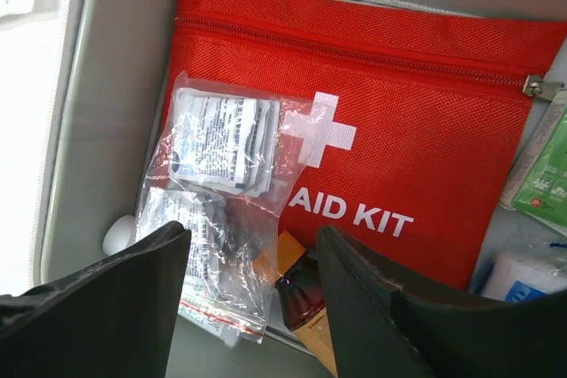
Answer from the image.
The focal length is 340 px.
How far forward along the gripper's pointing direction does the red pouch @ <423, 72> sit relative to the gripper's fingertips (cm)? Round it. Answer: 6
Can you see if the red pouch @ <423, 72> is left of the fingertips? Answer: Nope
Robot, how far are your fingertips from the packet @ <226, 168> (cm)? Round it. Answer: 4
